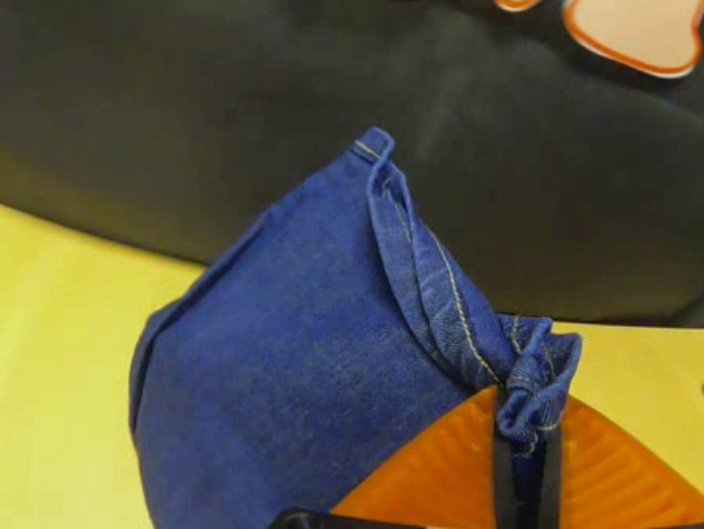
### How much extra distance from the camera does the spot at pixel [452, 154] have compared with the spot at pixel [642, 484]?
~26.9 centimeters

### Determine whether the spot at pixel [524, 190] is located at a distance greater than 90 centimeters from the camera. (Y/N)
N

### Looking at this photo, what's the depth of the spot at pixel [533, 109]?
~31.2 centimeters

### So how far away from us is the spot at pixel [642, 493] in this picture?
~7.4 centimeters

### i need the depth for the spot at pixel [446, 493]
~8.9 centimeters

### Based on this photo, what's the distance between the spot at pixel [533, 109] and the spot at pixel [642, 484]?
~30.0 centimeters

